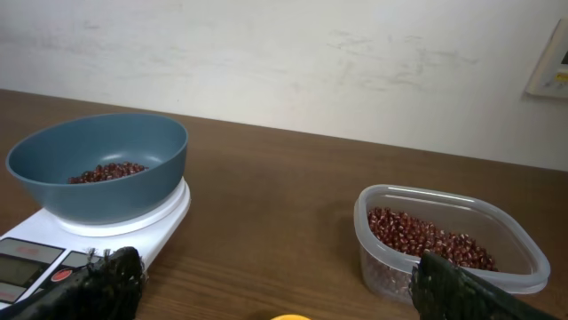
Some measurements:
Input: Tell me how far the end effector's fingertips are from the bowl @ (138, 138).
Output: approximately 35.5 centimeters
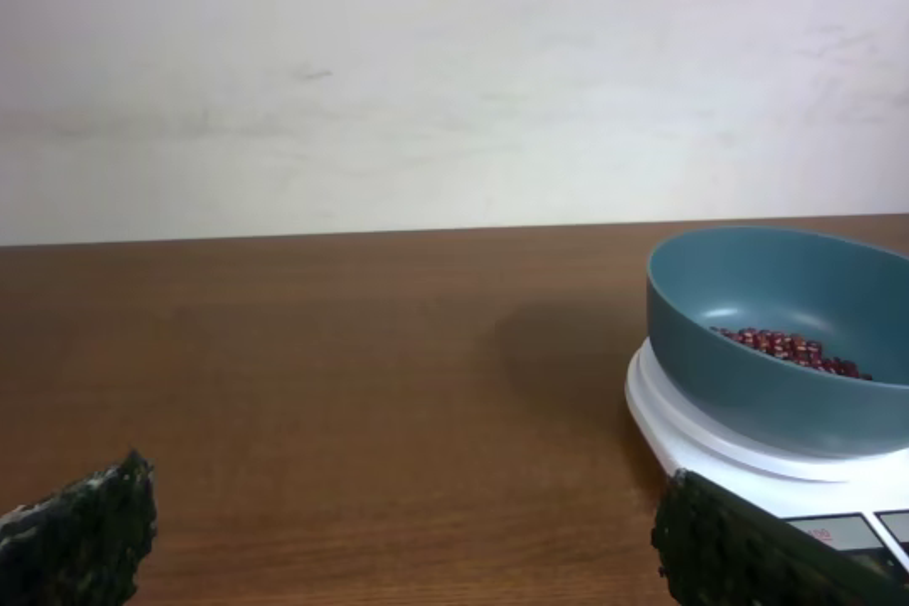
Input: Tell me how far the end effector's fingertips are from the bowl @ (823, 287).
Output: approximately 37.2 centimeters
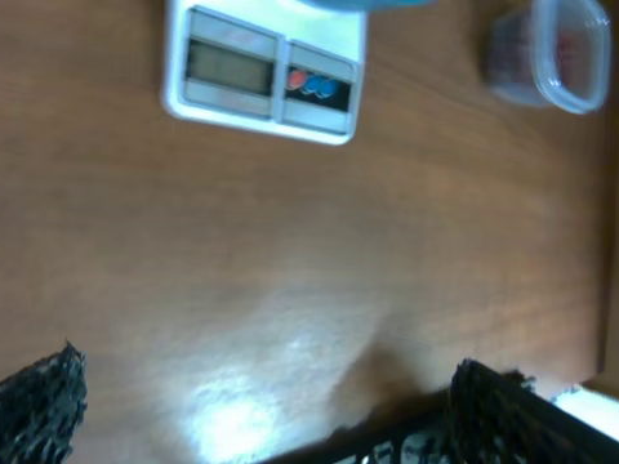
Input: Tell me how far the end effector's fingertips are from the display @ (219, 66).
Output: approximately 21.7 centimeters
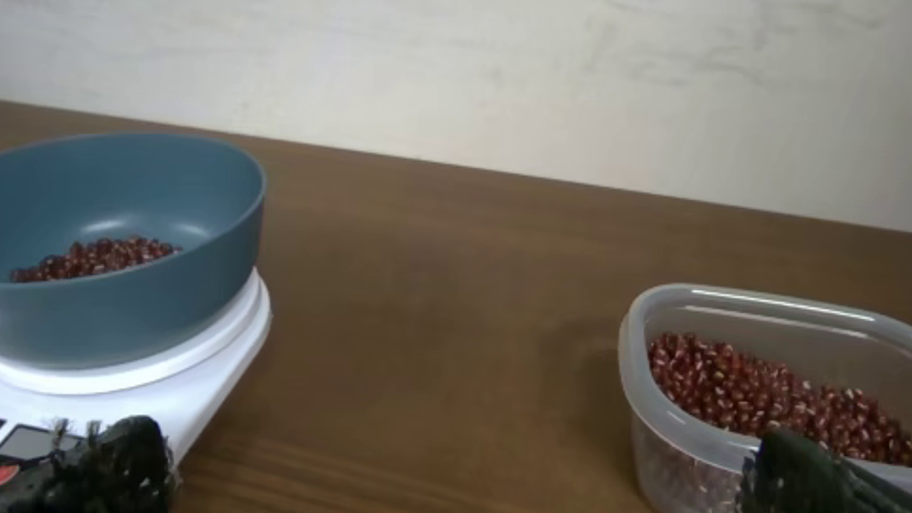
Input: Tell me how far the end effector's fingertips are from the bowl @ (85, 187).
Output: approximately 36.9 centimeters
